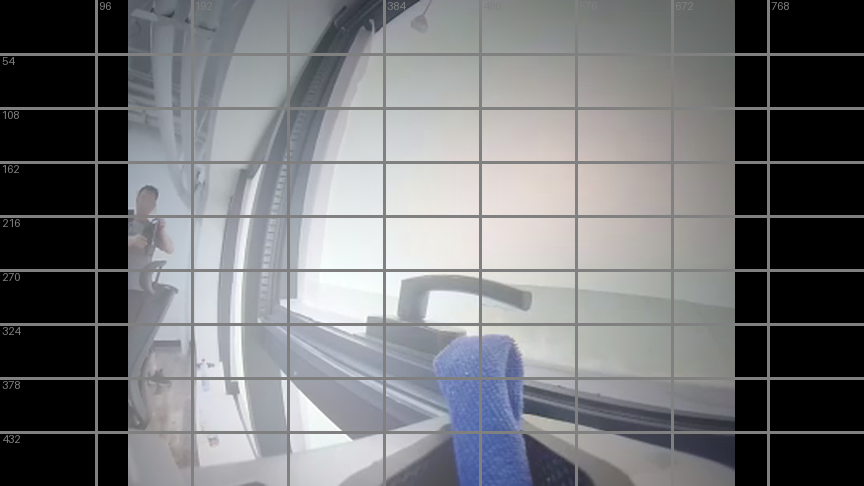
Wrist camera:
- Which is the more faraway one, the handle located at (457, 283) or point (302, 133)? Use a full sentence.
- Of the handle located at (457, 283) and point (302, 133), the one farther from the camera is point (302, 133).
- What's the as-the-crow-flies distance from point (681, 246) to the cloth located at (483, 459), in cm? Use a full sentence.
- From point (681, 246) to the cloth located at (483, 459) it is 16.4 cm.
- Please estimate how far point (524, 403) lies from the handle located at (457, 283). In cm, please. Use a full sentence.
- The straight-line distance between point (524, 403) and the handle located at (457, 283) is 10.1 cm.
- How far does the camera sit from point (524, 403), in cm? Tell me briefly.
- The distance from the camera to point (524, 403) is 10.0 cm.
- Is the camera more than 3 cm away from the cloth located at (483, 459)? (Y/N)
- Y
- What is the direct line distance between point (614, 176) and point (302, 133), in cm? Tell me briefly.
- Point (614, 176) and point (302, 133) are 60.1 cm apart.
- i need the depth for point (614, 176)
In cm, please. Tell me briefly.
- The photo places point (614, 176) at a depth of 14.2 cm.
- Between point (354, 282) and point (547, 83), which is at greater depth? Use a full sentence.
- Between point (547, 83) and point (354, 282), the one that lies farther from the camera is point (354, 282).
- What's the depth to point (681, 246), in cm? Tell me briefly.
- Measured from the camera, point (681, 246) is 10.1 cm away.
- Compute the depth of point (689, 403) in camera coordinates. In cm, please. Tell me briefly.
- The camera is separated from point (689, 403) by 5.8 cm.
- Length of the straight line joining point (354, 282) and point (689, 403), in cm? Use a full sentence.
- The segment joining point (354, 282) and point (689, 403) has a length of 38.3 cm.
